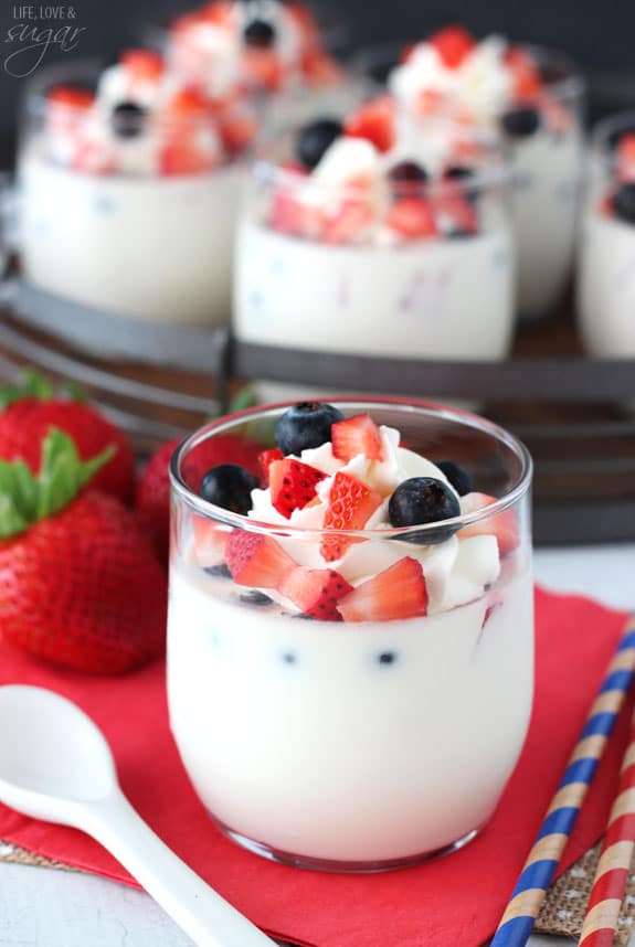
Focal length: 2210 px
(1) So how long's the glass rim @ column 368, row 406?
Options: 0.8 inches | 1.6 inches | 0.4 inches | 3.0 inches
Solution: 3.0 inches
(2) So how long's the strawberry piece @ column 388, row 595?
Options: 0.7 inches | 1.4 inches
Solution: 0.7 inches
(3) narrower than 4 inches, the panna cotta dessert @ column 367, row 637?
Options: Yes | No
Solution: Yes
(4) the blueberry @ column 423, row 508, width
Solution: 0.6 inches.
